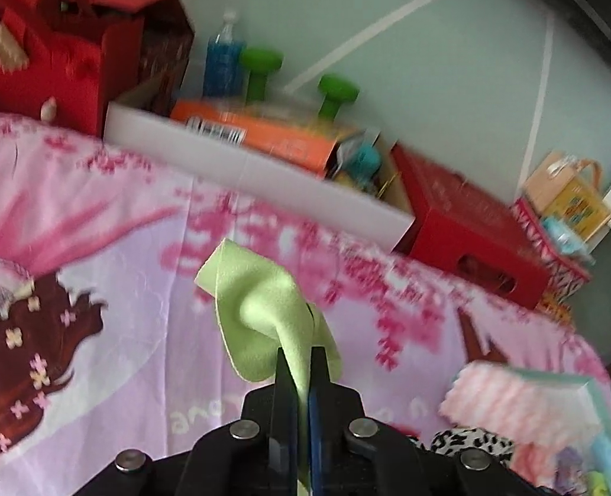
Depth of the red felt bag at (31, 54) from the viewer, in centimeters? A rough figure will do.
29 cm
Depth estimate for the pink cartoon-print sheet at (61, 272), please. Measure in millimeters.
229 mm
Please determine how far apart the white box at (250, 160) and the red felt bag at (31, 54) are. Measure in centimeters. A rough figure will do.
31 cm
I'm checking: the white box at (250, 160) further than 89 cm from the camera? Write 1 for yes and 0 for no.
0
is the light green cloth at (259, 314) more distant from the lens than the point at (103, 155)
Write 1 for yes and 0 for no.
0
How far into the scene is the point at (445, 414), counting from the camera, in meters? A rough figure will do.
0.28 m
